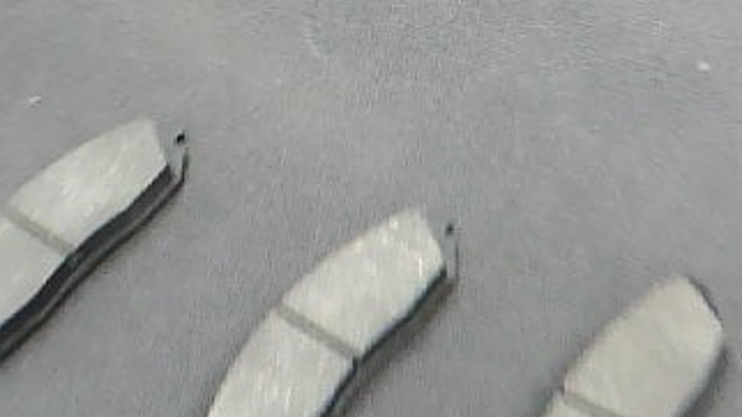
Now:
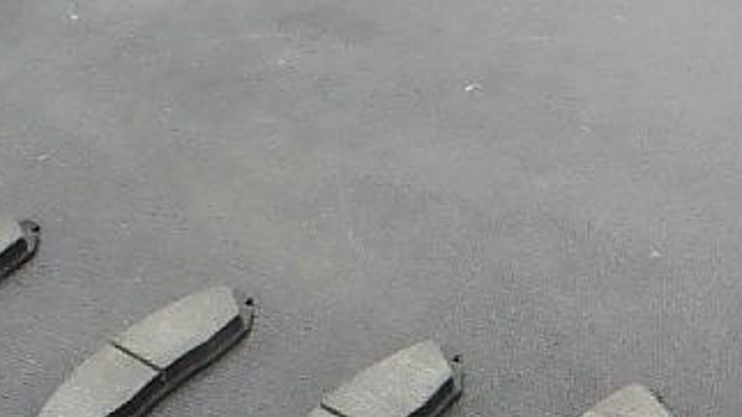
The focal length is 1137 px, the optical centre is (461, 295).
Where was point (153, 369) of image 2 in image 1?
[60, 251]
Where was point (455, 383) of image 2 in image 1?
[447, 270]
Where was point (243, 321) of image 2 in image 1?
[173, 172]
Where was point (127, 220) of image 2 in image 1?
[16, 2]
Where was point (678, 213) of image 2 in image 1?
out of view
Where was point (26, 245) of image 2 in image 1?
out of view
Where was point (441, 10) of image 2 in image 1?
out of view
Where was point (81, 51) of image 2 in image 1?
out of view
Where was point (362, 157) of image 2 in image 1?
out of view
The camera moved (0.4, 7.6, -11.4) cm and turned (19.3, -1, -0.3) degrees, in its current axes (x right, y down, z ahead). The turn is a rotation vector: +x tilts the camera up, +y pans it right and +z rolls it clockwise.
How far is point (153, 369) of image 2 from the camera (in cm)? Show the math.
Same point in image 1: (60, 251)
Lens distortion: small
Without the rotation = (60, 251) rotated by (-19.3, 1, 0.3) degrees = (64, 641)
Shift in y = 641 − 369 = 272 px
Pixels from centre = 641 − 295 = 346 px
Depth = (focal length × move down − pixels from centre × move ahead) ÷ shift = (1137 × 7.6 − 346 × (-11.4)) ÷ 272 = (8641.2 − (-3944.4)) ÷ 272 = 12585.6 ÷ 272 = 46.3 cm
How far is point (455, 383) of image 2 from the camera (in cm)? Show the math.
Same point in image 1: (447, 270)
Lens distortion: small
Without the rotation = (447, 270) rotated by (-19.3, 1, 0.3) degrees = (466, 665)
Shift in y = 665 − 383 = 282 px
Pixels from centre = 665 − 295 = 370 px
Depth = (focal length × move down − pixels from centre × move ahead) ÷ shift = (1137 × 7.6 − 370 × (-11.4)) ÷ 282 = (8641.2 − (-4218)) ÷ 282 = 12859.2 ÷ 282 = 45.6 cm
